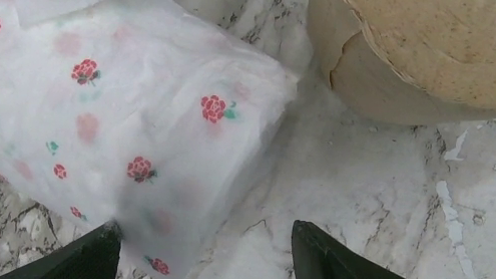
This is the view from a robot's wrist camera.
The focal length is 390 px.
The lateral correction needed for the roll @ (119, 110) is to the left.
The roll @ (119, 110) sits 13.1cm from the camera.
